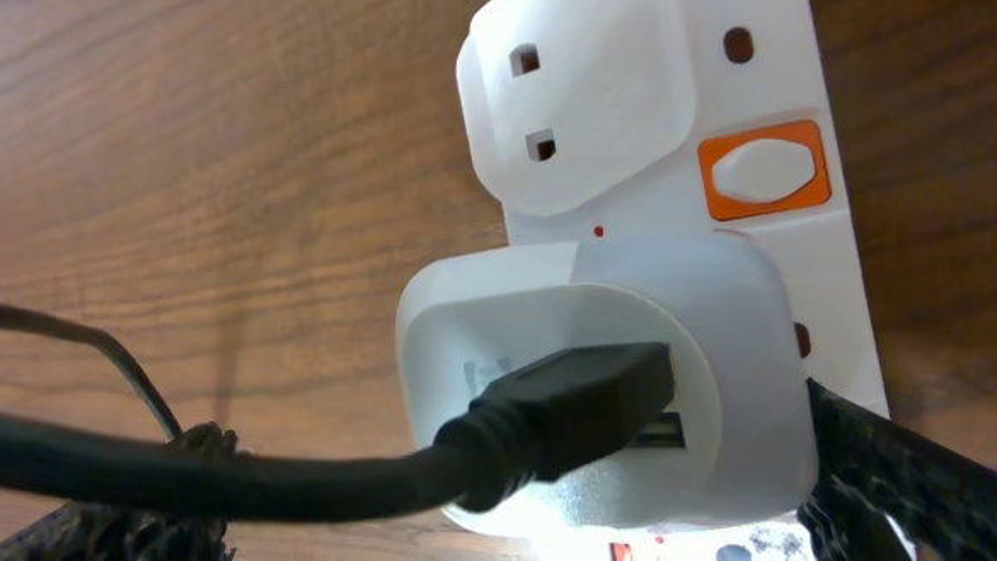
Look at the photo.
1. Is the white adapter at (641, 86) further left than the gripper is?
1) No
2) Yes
1) No
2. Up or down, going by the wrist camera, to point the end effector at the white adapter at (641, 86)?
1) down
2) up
2) up
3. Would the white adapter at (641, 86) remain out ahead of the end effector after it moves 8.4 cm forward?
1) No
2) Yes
1) No
